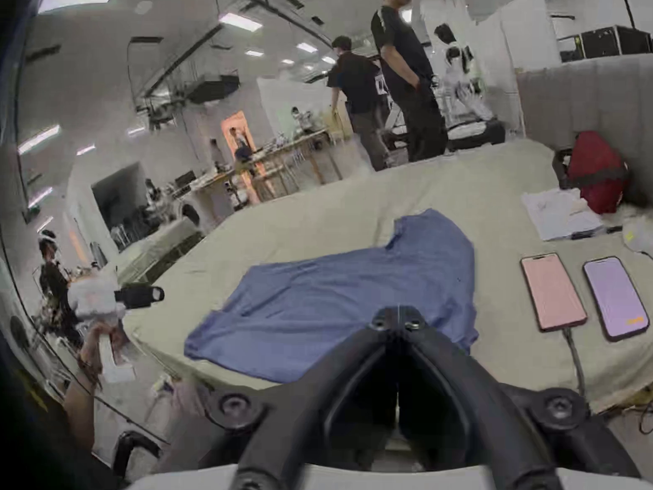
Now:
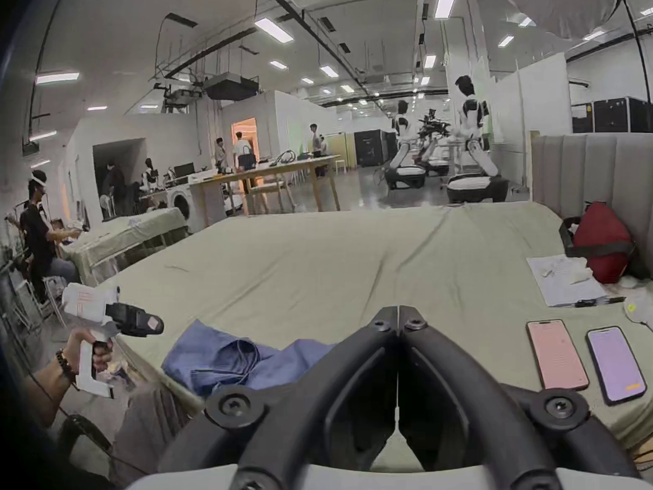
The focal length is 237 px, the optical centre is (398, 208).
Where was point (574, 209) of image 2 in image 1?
[566, 141]
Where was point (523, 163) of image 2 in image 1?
[517, 102]
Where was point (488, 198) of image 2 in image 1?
[487, 143]
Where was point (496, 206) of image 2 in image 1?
[490, 148]
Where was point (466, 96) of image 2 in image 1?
[447, 44]
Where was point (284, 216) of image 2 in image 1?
[287, 197]
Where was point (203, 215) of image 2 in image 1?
[212, 216]
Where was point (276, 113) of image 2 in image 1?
[262, 100]
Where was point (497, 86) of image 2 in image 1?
[478, 29]
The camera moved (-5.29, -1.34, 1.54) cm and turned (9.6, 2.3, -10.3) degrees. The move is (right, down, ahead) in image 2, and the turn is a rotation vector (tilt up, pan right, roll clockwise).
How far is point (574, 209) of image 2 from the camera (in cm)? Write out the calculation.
Same point in image 1: (566, 141)
Lens distortion: too large to triangulate
Depth by eye ≈ 73.1 cm
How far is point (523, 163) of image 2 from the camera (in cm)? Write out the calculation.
Same point in image 1: (517, 102)
Lens distortion: too large to triangulate
Depth by eye ≈ 317.2 cm
